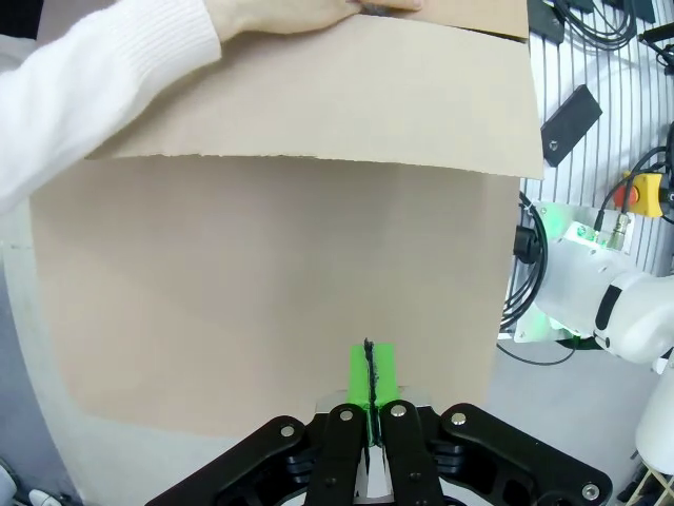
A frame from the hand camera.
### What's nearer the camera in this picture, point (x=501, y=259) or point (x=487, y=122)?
point (x=487, y=122)

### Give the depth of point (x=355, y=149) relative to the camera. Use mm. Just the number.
226

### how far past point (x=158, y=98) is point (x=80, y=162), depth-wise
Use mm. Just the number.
141

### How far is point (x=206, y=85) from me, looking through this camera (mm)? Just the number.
225

